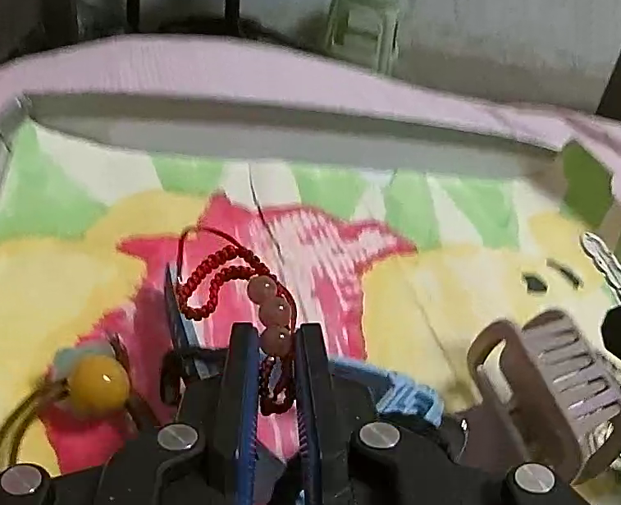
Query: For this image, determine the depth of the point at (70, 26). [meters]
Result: 0.685 meters
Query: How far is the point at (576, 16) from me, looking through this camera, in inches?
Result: 79.1 inches
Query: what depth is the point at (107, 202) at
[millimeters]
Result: 208 millimeters
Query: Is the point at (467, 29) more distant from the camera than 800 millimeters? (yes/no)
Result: yes
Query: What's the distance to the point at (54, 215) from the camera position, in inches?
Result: 7.6 inches
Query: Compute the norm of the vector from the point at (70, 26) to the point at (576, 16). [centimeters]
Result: 227.9 centimeters
